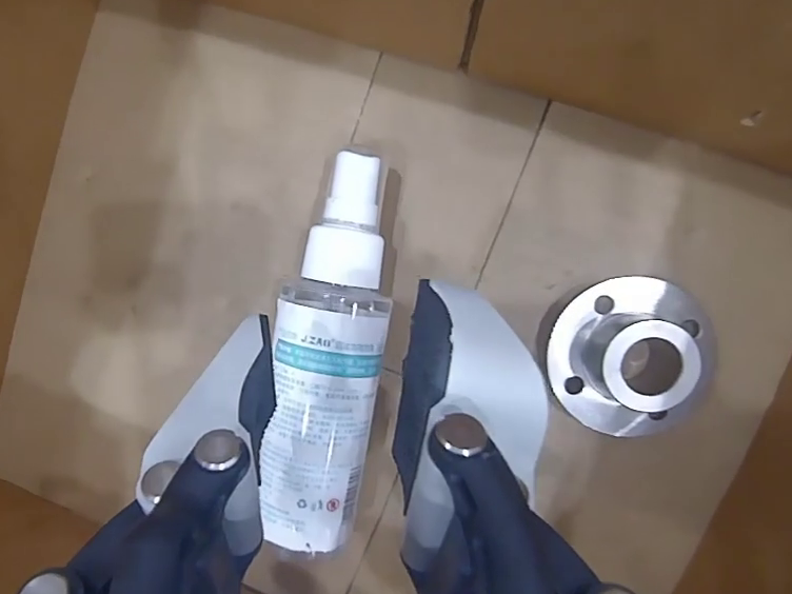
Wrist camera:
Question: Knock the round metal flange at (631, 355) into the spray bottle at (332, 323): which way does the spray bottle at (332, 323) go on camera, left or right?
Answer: Left.

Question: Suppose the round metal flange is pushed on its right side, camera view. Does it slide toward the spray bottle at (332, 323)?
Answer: Yes.

